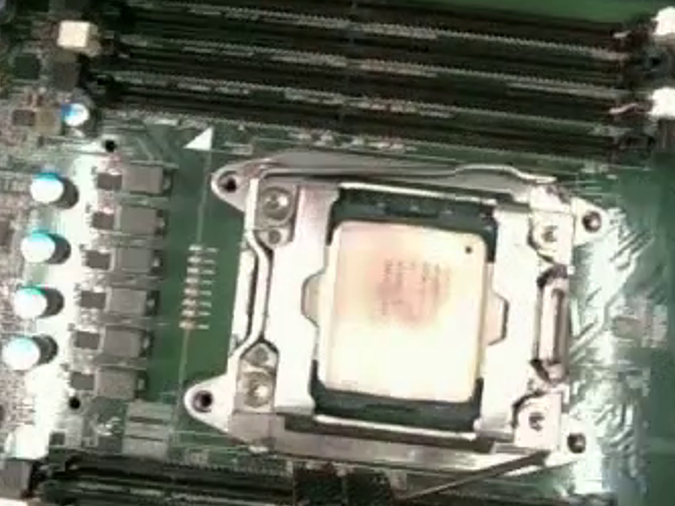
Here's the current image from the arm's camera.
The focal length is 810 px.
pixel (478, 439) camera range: 8.0 inches
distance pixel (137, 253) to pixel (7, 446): 2.3 inches
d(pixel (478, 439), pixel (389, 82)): 3.7 inches
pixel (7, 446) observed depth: 7.9 inches
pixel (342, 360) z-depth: 7.8 inches
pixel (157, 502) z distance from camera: 7.8 inches
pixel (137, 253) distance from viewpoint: 7.8 inches
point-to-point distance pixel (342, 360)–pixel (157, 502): 2.2 inches
